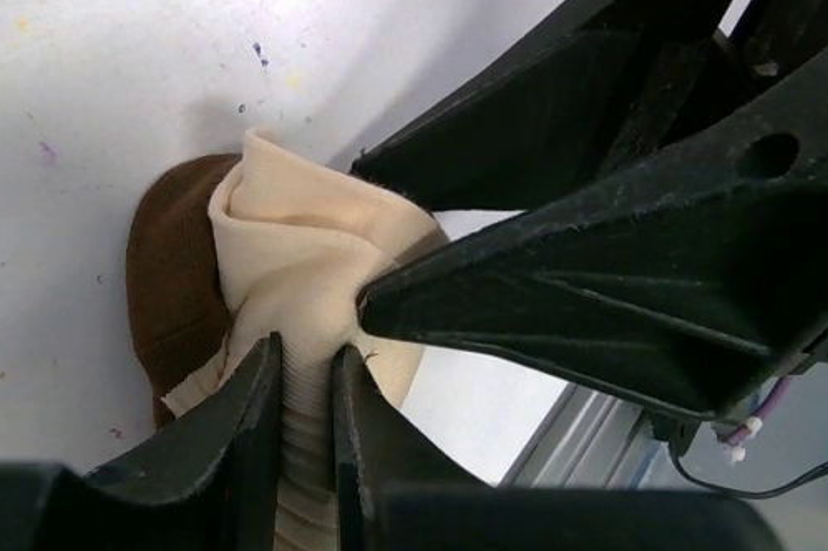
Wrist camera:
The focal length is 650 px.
> Along the approach vector, what's the offset from the TCP to the cream fabric at (307,233)? In inches, please.
Looks like 0.6 inches.
> Determine whether the gripper is lined up with the cream fabric at (307,233) to a tolerance of 2 inches. Reply YES or NO.
YES
